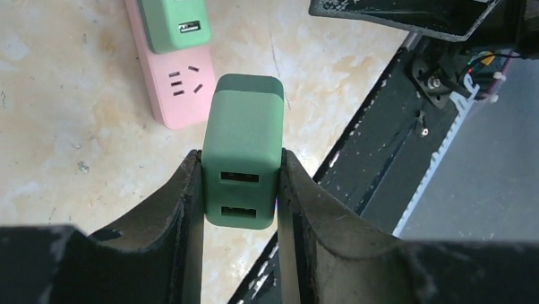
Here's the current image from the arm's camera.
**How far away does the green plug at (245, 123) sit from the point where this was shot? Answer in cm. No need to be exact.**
13 cm

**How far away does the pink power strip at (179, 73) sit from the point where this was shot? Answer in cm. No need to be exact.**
26 cm

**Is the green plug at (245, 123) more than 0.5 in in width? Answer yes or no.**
yes

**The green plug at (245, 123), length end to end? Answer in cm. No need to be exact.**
6 cm

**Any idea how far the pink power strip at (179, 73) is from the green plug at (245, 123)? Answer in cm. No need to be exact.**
14 cm

